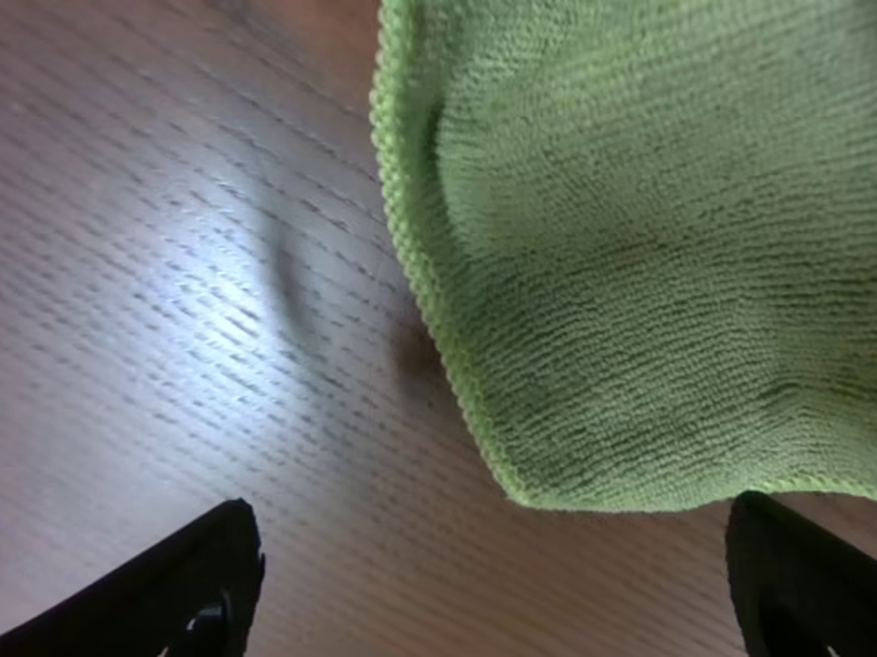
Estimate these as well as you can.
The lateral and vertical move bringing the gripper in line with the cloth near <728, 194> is 0.04 metres to the right and 0.05 metres up.
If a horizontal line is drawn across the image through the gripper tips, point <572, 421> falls above it.
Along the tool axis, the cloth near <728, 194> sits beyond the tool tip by 0.03 metres.
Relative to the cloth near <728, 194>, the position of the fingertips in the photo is lower.
